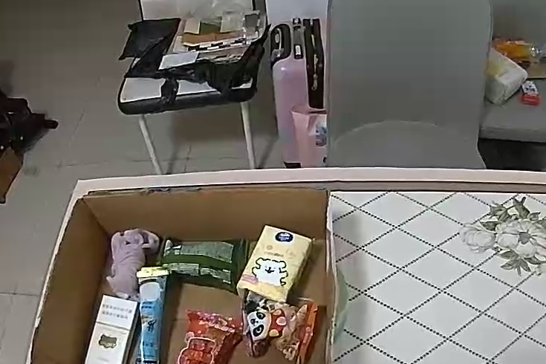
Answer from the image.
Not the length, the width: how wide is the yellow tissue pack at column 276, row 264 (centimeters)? 7.0 cm.
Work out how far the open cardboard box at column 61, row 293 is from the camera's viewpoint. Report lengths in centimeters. 51.2 cm.
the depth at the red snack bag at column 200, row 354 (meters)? 0.529 m.
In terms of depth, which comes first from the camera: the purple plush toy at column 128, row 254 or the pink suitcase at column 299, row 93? The purple plush toy.
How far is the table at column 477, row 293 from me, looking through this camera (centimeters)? 60.6 cm.
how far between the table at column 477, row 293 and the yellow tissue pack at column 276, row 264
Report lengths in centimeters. 27.6 cm.
